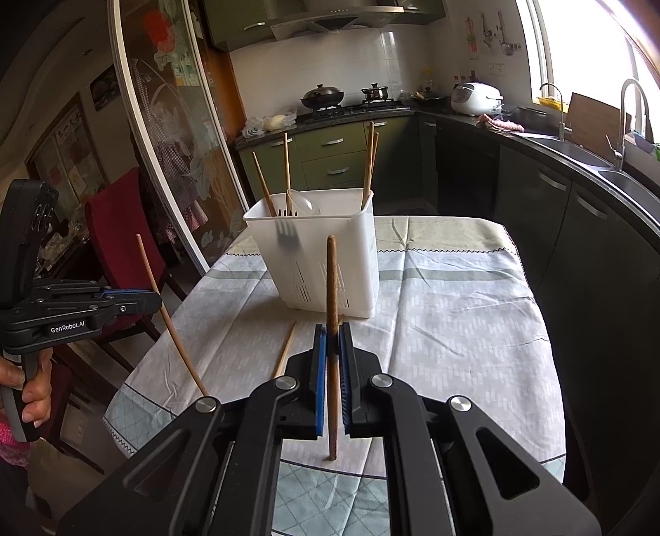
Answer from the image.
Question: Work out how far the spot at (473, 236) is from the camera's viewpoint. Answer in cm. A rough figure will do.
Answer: 41 centimeters.

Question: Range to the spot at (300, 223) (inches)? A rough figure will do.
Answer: 10 inches.

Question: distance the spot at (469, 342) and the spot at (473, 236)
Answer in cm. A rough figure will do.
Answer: 23 centimeters.

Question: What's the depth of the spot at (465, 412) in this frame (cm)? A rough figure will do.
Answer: 6 centimeters.

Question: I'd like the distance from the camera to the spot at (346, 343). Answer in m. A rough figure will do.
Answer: 0.10 meters.

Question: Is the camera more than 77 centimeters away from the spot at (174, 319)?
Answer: No.

